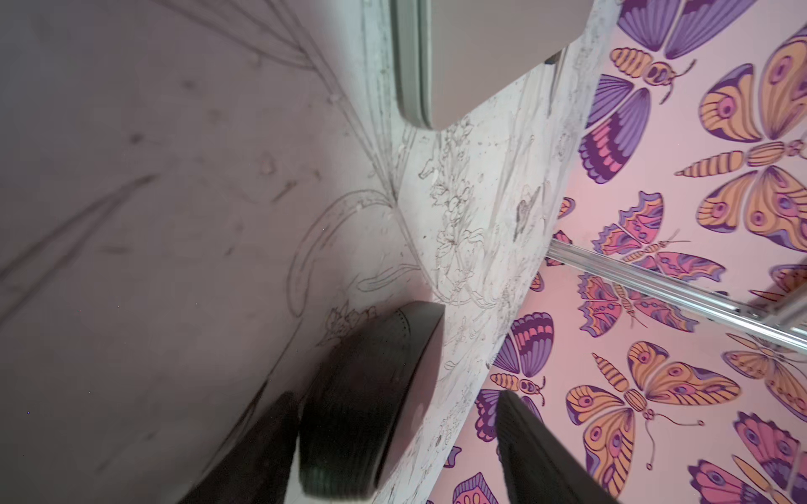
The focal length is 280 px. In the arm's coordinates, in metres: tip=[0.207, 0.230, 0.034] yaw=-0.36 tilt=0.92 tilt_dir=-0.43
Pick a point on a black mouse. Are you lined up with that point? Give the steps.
Black mouse: at (371, 393)
Going straight down, the gripper lands at: (335, 359)
Offset right in the image ≈ -0.006 m (measured in the arm's xy plane; from this camera angle, the point appears right of the landing spot)
Offset up in the image ≈ 0.008 m (measured in the arm's xy plane; from this camera angle, the point appears below the landing spot)
Image right, in the arm's axes = (cos(yaw), sin(yaw)) = (cos(-0.36), sin(-0.36)) = (0.936, -0.352)
Image up, in the arm's axes = (-sin(yaw), cos(yaw)) = (0.352, 0.936)
Move = offset right · image right + offset up · image up = -0.006 · (0.936, -0.352) + 0.008 · (0.352, 0.936) = (-0.003, 0.010) m
Goal = tip + move = (0.207, 0.230) + (-0.003, 0.010) = (0.204, 0.240) m
Length of the move = √((-0.003)² + 0.010²) = 0.010 m
Lined up (within 0.02 m)? 0.010 < 0.02, so yes
